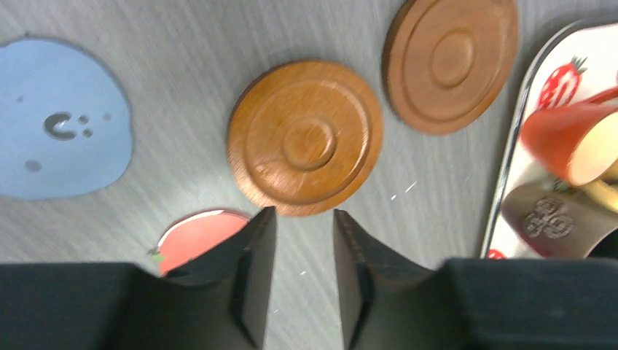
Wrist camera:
Q1. teleop here, will the rimmed brown coaster near column 305, row 131 fit between the pads at 8.3in open? Yes or no?
A1. yes

Q2. Work out which of the smiley coaster near column 65, row 112 and the rimmed brown coaster near column 305, row 131 is closer to the camera.
A2. smiley coaster

